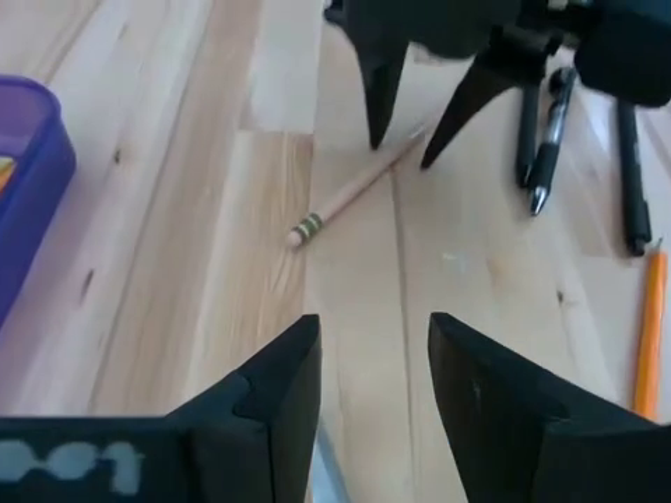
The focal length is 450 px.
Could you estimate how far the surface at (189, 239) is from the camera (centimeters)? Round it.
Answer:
~21cm
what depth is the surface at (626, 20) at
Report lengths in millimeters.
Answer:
~164mm
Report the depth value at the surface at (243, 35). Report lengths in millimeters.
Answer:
~310mm
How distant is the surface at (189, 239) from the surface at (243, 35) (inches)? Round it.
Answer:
~7in
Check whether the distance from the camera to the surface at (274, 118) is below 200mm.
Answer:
no
